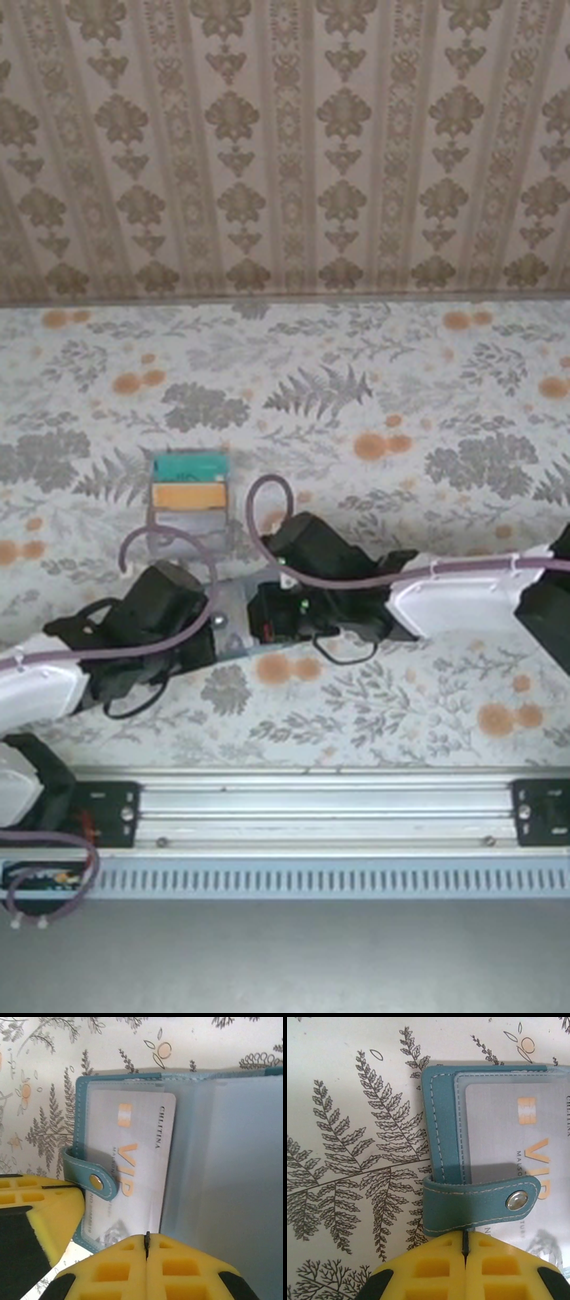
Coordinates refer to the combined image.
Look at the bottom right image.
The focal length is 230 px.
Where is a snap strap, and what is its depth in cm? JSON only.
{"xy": [482, 1200], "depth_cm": 8.6}
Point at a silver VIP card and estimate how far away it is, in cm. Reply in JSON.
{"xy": [506, 1129], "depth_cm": 9.5}
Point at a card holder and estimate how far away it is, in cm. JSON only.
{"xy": [446, 1123], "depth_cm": 8.7}
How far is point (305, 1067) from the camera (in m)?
0.077
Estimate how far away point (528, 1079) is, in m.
0.100
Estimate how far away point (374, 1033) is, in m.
0.084
